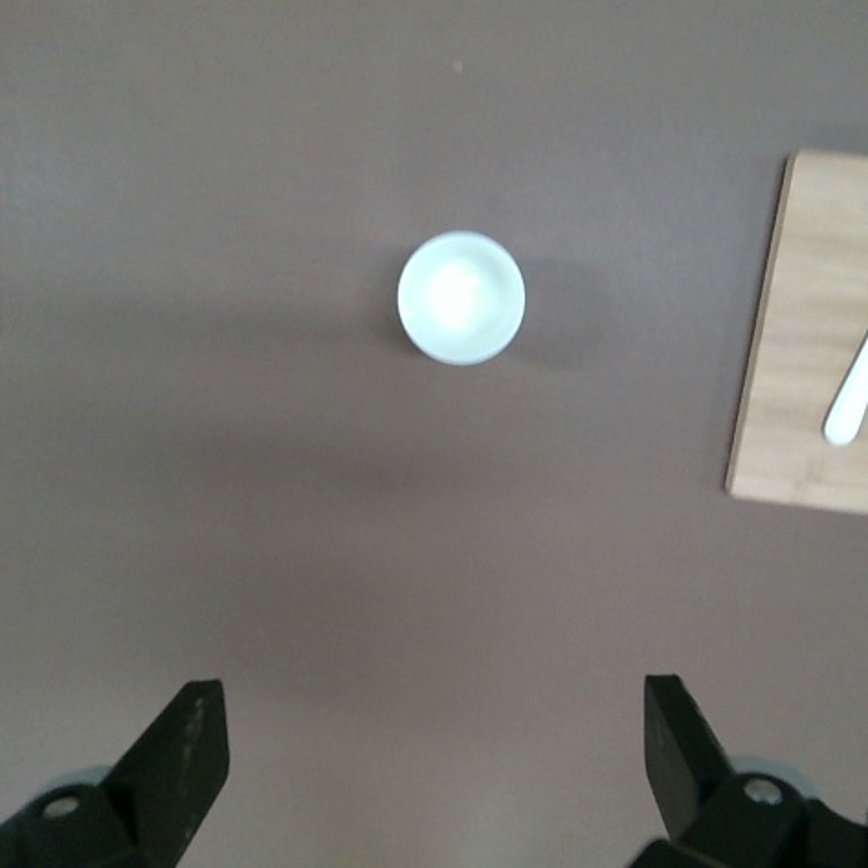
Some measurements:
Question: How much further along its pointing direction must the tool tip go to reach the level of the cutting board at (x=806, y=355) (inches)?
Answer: The forward offset of the cutting board at (x=806, y=355) from the gripper's fingertips along the tool axis is 13.0 in.

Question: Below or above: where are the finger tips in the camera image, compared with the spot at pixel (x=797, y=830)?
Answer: In the camera image, the finger tips are above the spot at pixel (x=797, y=830).

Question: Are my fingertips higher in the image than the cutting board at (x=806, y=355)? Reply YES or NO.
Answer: NO.

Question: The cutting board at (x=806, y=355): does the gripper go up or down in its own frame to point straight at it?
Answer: In gripper coordinates, pointing straight at the cutting board at (x=806, y=355) requires the gripper to move up.

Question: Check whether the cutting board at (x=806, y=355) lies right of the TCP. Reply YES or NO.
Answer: YES

